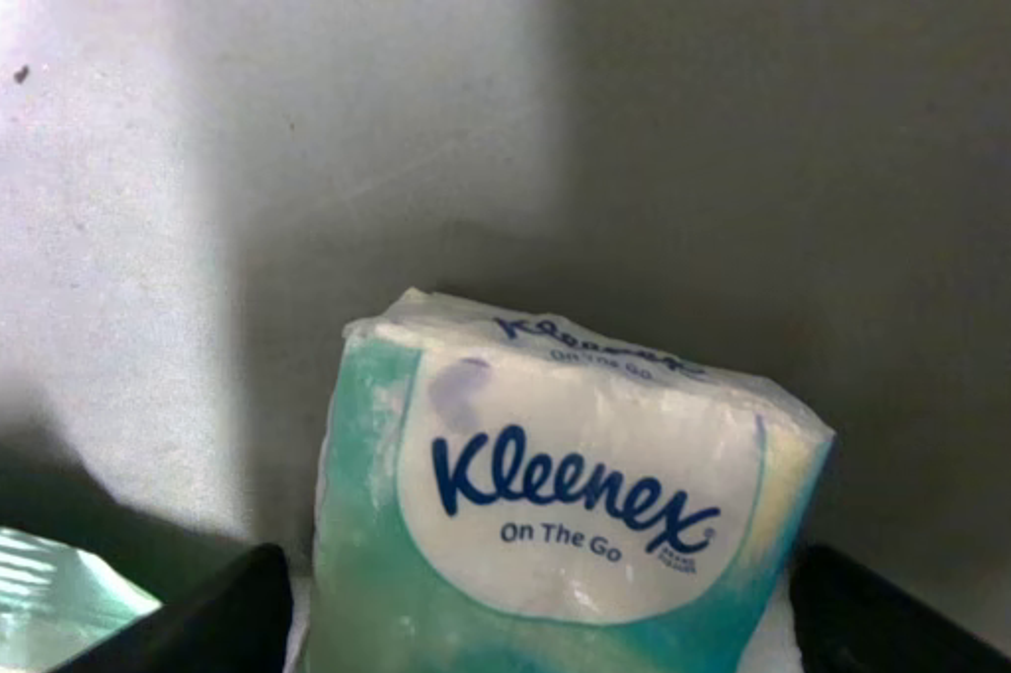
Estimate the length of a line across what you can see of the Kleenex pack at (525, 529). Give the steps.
True size ≈ 5.0 cm
Edge pixels: (320, 491), (774, 575)
Size in the image = sqrt((774 - 320)^2 + (575 - 491)^2) = 462 px
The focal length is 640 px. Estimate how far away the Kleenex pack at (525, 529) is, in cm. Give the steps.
Depth = focal length * true size / size in the image = 640 * 5.0 / 462 = 6.9 cm
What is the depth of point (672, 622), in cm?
6.9
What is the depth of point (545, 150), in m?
0.088
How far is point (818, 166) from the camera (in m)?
0.086
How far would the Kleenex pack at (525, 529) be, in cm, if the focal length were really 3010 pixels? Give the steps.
Depth = focal length * true size / size in the image = 3010 * 5.0 / 462 = 32.6 cm
